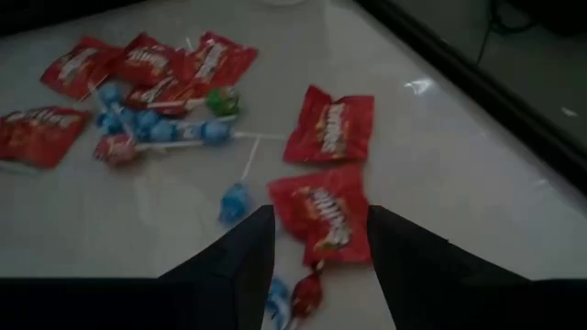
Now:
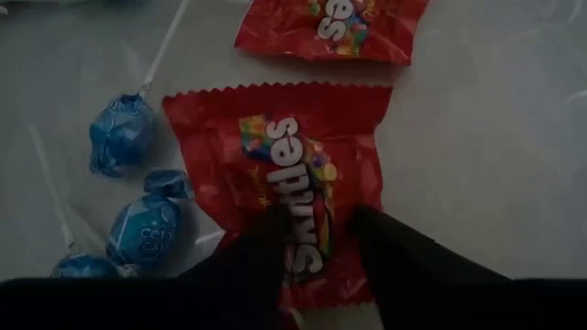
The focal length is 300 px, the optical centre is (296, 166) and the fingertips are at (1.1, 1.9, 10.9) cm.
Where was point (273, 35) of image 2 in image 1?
[302, 153]
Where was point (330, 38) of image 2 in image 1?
[328, 151]
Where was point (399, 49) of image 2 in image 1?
[361, 152]
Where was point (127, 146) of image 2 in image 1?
[240, 205]
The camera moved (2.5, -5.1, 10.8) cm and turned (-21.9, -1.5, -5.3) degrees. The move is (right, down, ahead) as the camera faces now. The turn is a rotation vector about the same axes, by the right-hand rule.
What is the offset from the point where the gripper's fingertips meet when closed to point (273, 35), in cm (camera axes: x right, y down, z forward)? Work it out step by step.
Match in image 1: (302, 153)
Lens distortion: small
Corrected for the turn = (302, 153) rotated by (21.9, 1.5, 5.3) degrees = (318, 31)
Parallax in x = 318 - 273 = 45 px
Pixels from centre = 318 - 296 = 22 px
Depth = (focal length * move right - pixels from centre * move ahead) / parallax = (300 * 2.5 - 22 * 10.8) / 45 = (750 - 237.6) / 45 = 512.4 / 45 = 11.4 cm
Right of the camera = (x - centre x) * depth / focal length = (273 - 296) * 11.4 / 300 = -0.9 cm
Down from the camera = (y - centre y) * depth / focal length = (35 - 166) * 11.4 / 300 = -5.0 cm
From the fingertips = (right, down, depth) - fingertips = (-0.9, -5.0, 11.4) - (1.1, 1.9, 10.9) = (-2.0, -6.9, 0.5) cm
Is that point where the fingertips would close? no
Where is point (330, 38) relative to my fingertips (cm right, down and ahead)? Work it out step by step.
Match in image 1: (328, 151)
Lens distortion: small, but the point shifts too little to triangulate reliably
Depth ~ 11.4 cm
Right of the camera = (x - centre x) * depth / focal length = (330 - 296) * 11.4 / 300 = 1.3 cm
Down from the camera = (y - centre y) * depth / focal length = (38 - 166) * 11.4 / 300 = -4.9 cm
From the fingertips = (right, down, depth) - fingertips = (1.3, -4.9, 11.4) - (1.1, 1.9, 10.9) = (0.2, -6.8, 0.5) cm
Is that point where the fingertips would close? no
